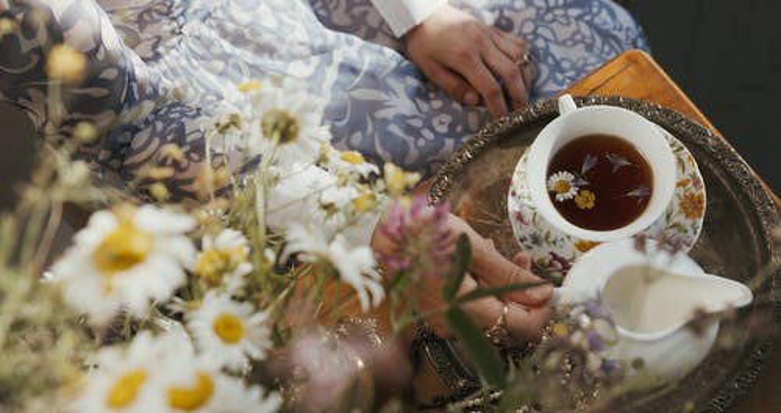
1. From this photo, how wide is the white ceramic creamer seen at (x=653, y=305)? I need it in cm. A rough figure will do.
8 centimeters
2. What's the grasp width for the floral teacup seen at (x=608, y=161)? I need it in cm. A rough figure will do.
9 centimeters
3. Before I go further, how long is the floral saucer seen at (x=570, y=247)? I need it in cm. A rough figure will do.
13 centimeters
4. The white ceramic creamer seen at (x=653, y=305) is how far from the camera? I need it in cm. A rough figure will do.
82 centimeters
